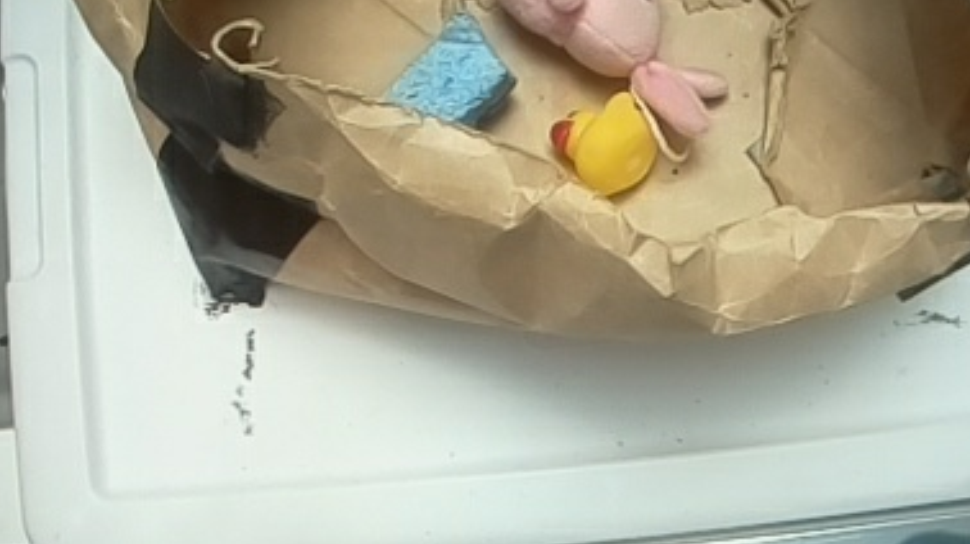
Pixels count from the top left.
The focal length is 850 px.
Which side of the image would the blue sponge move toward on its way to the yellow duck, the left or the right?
Right.

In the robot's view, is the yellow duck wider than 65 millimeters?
No.

